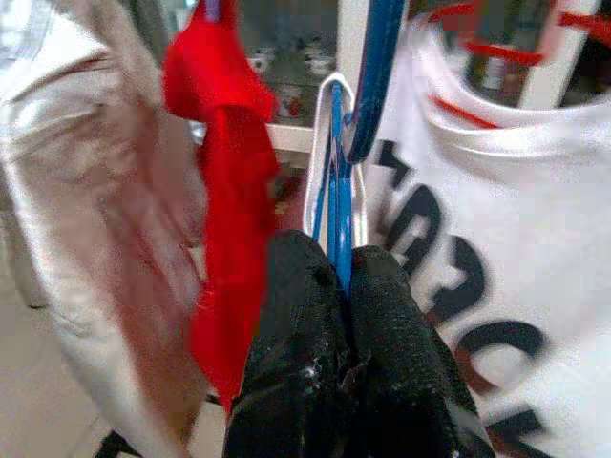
I'm wondering how far pixel (x=410, y=136) is from pixel (x=472, y=206). In inches, please. roughly 3.2 in
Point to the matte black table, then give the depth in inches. I can't answer that: there isn't a matte black table in the photo.
Find the white printed shirt. Give the pixel, then the depth in inches. (x=477, y=239), 12.3 in
